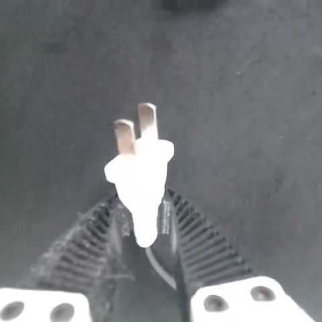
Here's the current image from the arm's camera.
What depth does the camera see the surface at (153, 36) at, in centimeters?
about 13.2 cm
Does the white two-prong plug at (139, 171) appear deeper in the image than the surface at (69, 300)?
yes
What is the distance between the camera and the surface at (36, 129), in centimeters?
about 12.9 cm
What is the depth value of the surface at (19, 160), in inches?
about 5.1 in
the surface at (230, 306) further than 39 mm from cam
yes
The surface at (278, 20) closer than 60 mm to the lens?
no
